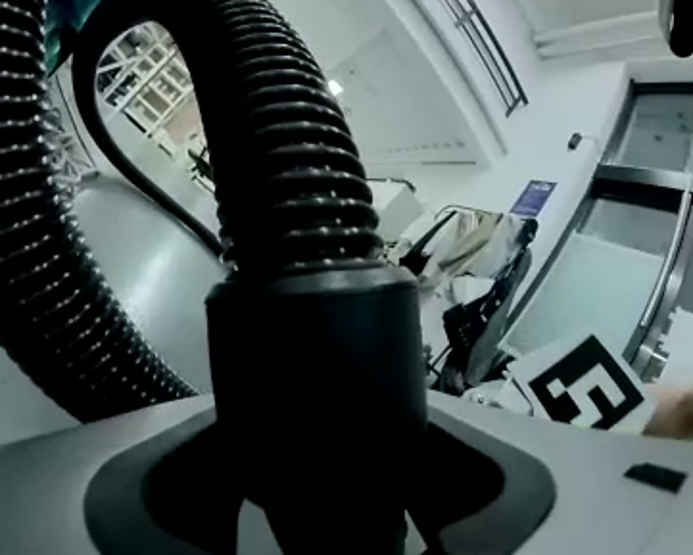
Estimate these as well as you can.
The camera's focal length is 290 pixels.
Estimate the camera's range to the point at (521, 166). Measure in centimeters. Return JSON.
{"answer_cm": 283}
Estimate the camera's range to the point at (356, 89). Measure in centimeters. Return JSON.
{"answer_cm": 402}
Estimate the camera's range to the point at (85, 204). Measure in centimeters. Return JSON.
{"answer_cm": 32}
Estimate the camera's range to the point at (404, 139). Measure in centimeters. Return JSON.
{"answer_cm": 445}
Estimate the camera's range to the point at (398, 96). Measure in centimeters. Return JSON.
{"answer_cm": 354}
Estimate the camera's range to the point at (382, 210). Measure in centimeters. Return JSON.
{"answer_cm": 329}
